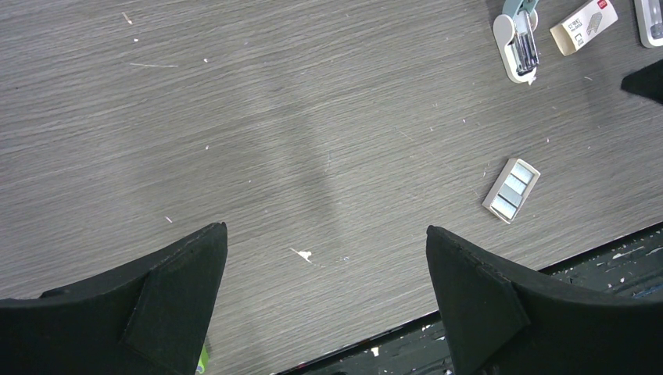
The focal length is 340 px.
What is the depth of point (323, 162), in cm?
30.4
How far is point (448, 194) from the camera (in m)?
0.327
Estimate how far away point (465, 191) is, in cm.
32.9
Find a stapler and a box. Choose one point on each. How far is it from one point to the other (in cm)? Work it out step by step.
Stapler: at (514, 25), depth ≈ 30.0 cm
Box: at (590, 19), depth ≈ 31.7 cm
Gap in the image plane ≈ 8.2 cm
Depth gap = 31.7 - 30.0 = 1.7 cm
Total distance = √(gap in the image plane² + depth gap²) = √(8.2² + 1.7²) = 8.4 cm
